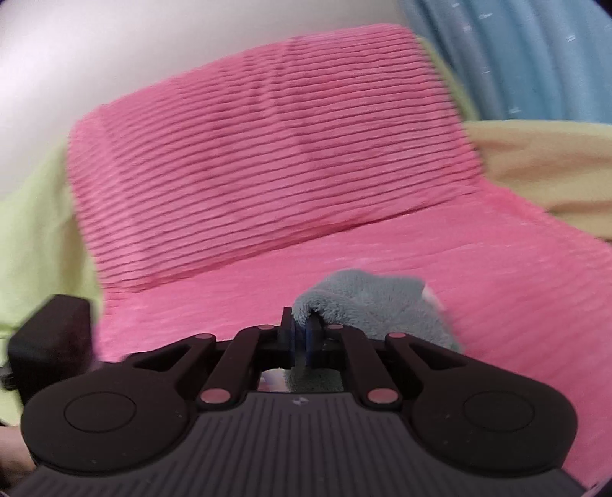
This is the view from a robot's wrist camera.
> Tell me if point (x=450, y=476) is beyond 55 mm from the camera.
No
> distance from point (x=204, y=304) to point (x=300, y=285)? Use a full sentence.
Going straight from point (x=204, y=304) to point (x=300, y=285) covers 151 mm.
> What depth does the camera see point (x=162, y=198) at? Use a full sentence.
The photo places point (x=162, y=198) at a depth of 492 mm.
> What's the front-to-back distance from point (x=300, y=285) to point (x=305, y=71), relative to the camera? Use a full sentence.
Measured from the camera, point (x=305, y=71) sits behind point (x=300, y=285) by 110 mm.
